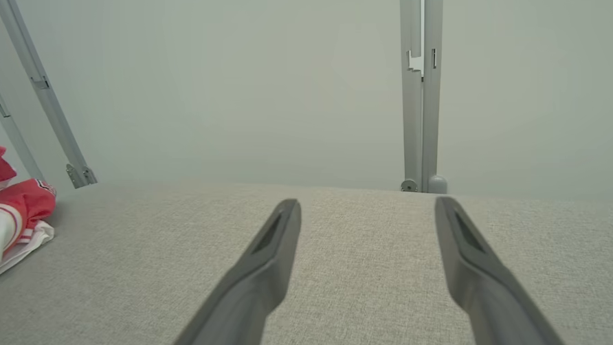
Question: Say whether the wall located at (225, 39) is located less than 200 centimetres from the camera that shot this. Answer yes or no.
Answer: Yes

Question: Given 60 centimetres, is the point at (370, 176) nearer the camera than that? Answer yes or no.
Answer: No

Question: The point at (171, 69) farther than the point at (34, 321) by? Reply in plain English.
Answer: The front-to-back separation from the point at (34, 321) back to the point at (171, 69) is 52.7 centimetres.

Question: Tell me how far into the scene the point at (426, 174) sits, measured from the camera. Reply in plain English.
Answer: Judging by eye, the point at (426, 174) is 70.2 centimetres from the camera.

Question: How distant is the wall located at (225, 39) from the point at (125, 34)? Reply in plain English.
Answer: The real-world distance between the point at (125, 34) and the wall located at (225, 39) is approximately 27.1 centimetres.

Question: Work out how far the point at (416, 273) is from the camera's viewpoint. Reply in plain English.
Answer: The point at (416, 273) has a depth from the camera of 27.4 centimetres.

